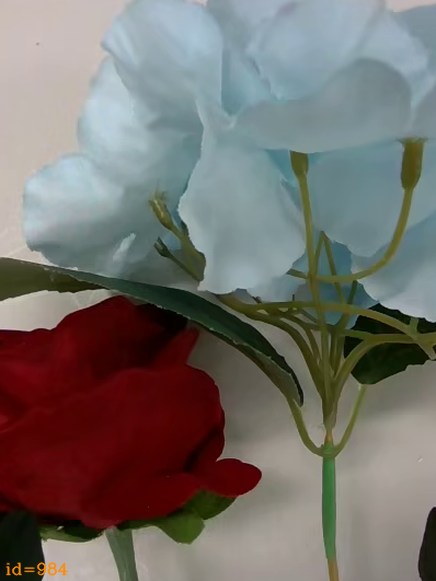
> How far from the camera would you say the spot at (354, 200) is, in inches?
3.6 in.
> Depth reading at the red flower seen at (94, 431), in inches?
4.0 in.
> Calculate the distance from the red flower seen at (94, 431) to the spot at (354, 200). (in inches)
3.1 in.
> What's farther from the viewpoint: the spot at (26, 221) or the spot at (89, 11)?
The spot at (89, 11).
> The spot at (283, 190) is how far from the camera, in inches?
3.6 in.
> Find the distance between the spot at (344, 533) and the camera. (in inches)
6.2 in.
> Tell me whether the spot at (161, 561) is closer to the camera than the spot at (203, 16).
No.
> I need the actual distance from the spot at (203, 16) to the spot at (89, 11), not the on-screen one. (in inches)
5.6 in.
